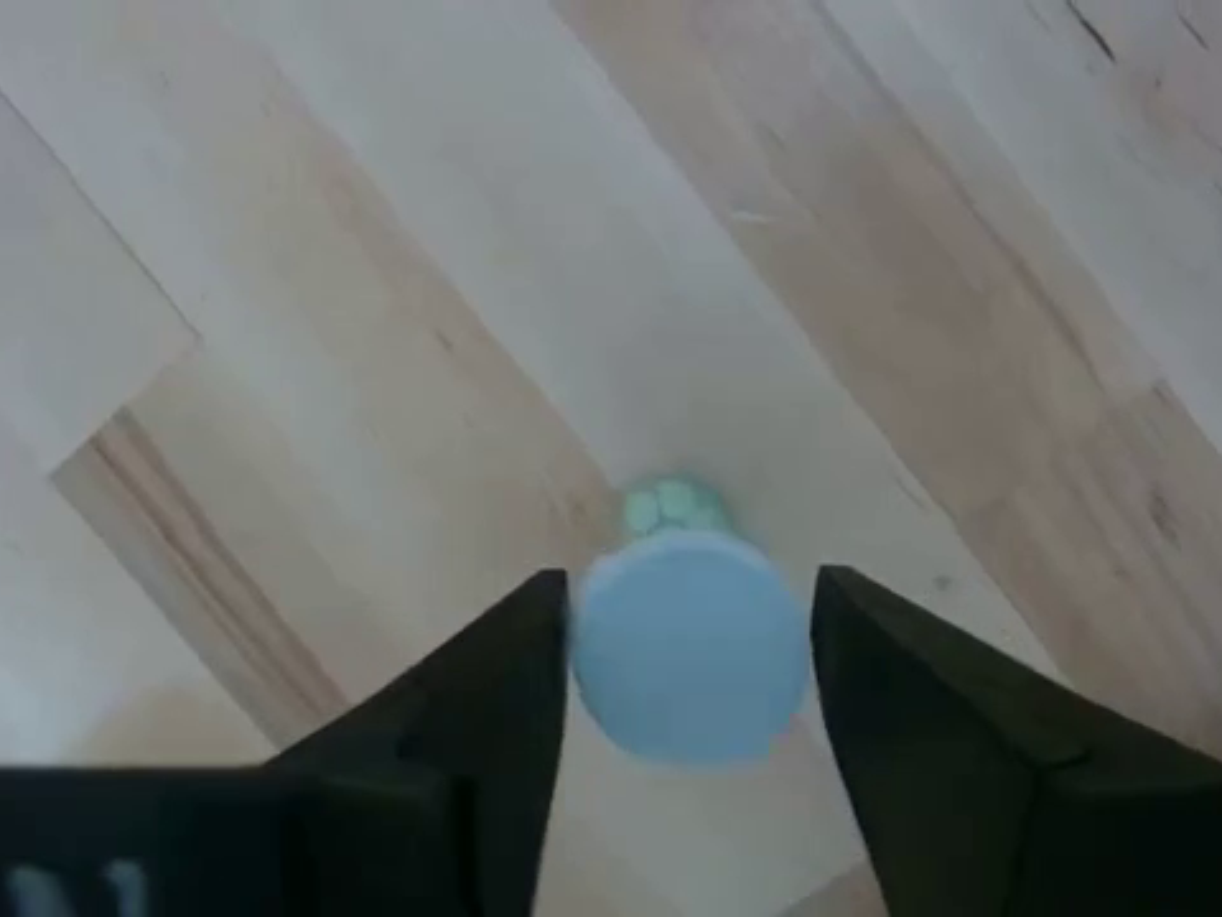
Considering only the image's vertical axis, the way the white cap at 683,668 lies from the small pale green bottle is down.
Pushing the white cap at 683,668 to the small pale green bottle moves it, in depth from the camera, farther
